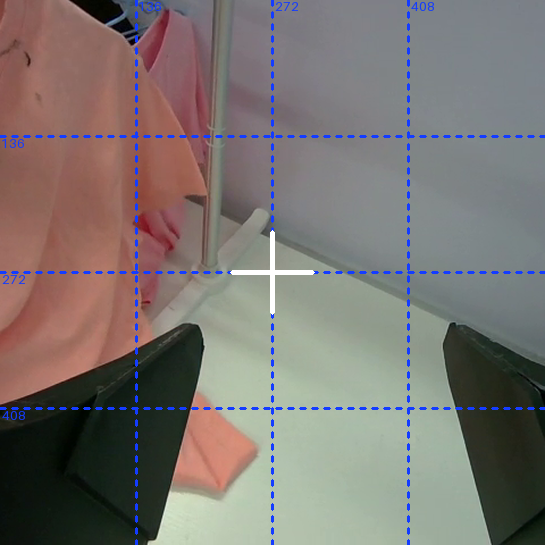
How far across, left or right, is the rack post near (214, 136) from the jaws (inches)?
5.1 to the left
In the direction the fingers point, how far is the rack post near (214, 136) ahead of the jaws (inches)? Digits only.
15.0
